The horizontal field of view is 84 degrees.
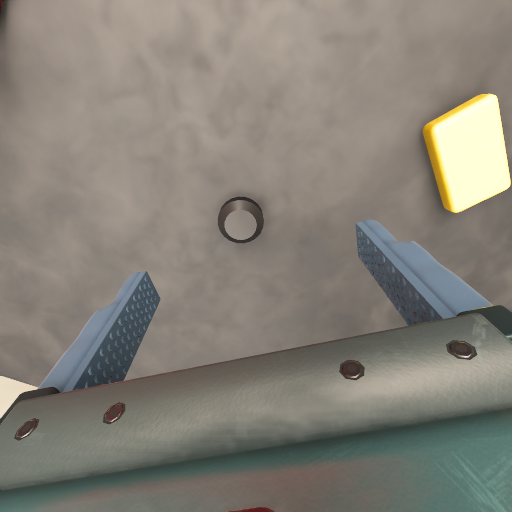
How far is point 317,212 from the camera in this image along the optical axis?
0.242 m

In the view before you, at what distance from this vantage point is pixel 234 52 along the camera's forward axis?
0.189 metres

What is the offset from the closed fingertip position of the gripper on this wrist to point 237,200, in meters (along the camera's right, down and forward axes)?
(-0.012, -0.048, 0.073)

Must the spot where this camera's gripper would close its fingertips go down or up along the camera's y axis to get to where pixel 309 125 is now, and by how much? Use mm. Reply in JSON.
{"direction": "up", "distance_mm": 100}

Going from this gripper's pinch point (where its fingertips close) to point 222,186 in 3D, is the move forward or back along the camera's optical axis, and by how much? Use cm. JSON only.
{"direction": "forward", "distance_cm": 7.7}

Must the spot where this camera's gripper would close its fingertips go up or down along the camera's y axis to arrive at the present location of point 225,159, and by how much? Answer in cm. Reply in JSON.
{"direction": "up", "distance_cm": 7.8}

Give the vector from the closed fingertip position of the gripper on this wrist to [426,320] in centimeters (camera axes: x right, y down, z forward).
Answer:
(5.4, 1.6, -6.6)

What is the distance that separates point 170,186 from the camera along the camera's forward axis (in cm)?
22.9

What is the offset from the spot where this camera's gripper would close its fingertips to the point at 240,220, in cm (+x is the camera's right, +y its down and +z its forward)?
(-1.0, -3.2, 7.4)

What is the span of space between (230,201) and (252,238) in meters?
0.035

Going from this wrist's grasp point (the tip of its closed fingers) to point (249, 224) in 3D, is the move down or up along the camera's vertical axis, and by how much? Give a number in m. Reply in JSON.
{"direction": "up", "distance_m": 0.029}

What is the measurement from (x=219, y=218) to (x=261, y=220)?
0.112 feet

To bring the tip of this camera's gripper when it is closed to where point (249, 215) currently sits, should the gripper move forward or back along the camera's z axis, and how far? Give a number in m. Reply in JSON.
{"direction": "forward", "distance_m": 0.073}

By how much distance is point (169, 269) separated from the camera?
0.869 feet

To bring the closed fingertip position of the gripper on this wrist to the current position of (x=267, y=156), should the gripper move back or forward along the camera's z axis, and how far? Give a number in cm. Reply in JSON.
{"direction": "forward", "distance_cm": 6.7}

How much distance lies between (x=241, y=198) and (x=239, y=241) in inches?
1.39

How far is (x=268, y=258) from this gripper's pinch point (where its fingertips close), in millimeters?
110

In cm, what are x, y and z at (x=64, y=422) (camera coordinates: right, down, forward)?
(-4.1, 3.6, 6.2)

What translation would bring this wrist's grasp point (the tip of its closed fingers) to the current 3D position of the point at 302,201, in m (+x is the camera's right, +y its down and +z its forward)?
(0.041, -0.049, 0.085)

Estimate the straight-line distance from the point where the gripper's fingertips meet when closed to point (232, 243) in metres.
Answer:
0.104
